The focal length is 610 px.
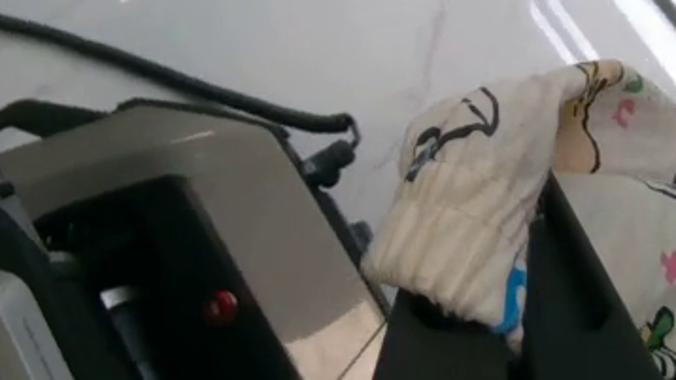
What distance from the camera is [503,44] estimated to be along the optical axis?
79.3 centimetres

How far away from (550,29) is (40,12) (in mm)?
725

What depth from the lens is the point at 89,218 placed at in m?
0.586

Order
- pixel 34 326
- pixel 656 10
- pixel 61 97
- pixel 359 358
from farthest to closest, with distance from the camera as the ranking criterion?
pixel 61 97
pixel 656 10
pixel 359 358
pixel 34 326

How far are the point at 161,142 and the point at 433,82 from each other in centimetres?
38.2

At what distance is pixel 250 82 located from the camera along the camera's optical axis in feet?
2.823

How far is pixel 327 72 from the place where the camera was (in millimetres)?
840

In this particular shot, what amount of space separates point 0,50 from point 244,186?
1.898ft

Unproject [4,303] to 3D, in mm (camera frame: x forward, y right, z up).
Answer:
(361, -175, -60)

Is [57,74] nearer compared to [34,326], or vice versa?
[34,326]

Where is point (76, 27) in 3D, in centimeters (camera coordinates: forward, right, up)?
(92.2, -36.5, 23.2)

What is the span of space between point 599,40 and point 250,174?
19.97 inches

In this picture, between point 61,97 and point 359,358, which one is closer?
point 359,358

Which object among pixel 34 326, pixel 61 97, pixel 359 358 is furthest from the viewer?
pixel 61 97

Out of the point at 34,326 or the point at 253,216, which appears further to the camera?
the point at 253,216

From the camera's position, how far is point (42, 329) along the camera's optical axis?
1.199 ft

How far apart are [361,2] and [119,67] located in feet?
1.140

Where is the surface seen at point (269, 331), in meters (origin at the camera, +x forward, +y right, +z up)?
(0.535, -0.054, -0.118)

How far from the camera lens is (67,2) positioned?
932 millimetres

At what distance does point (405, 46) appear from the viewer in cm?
82.2

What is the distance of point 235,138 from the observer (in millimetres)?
559

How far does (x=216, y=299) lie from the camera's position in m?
0.541

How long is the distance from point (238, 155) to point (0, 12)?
23.61 inches
